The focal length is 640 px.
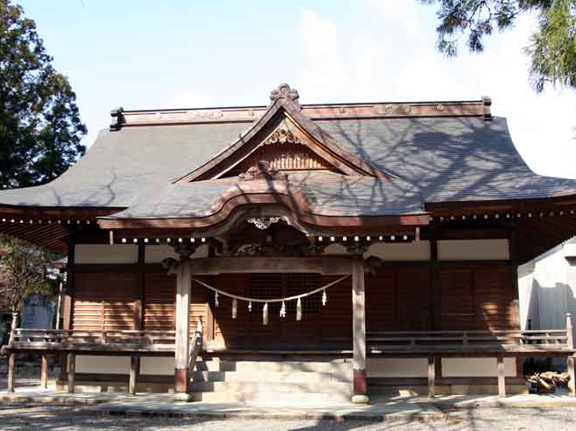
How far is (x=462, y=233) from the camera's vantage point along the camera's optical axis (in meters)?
13.3

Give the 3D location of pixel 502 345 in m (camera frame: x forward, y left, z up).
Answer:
(12.14, -4.11, -2.49)

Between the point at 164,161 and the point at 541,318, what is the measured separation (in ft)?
53.4

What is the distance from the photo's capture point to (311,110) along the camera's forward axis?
18196mm

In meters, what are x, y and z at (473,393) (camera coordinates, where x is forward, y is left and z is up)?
(12.68, -3.71, -3.57)

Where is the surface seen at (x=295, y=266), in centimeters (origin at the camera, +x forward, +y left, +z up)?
(1182, -13, -94)

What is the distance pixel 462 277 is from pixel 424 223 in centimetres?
294

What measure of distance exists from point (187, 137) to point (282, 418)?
33.1 ft

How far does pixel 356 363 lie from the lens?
11.3m

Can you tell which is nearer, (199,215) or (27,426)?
(27,426)

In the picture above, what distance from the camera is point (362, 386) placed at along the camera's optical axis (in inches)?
439

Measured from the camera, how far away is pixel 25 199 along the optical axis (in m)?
13.8

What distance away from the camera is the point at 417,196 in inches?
483

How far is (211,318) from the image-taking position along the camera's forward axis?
13704 millimetres

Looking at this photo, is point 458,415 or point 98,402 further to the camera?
point 98,402

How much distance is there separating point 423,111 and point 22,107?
69.8 feet

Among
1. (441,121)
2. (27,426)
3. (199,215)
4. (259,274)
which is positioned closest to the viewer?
(27,426)

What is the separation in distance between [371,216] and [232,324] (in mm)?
4463

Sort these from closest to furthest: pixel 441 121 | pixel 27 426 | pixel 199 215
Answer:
1. pixel 27 426
2. pixel 199 215
3. pixel 441 121

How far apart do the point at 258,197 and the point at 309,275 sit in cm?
301

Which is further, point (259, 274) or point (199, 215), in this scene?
point (259, 274)

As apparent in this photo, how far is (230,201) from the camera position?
11.2 metres

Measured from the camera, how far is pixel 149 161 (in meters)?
16.8
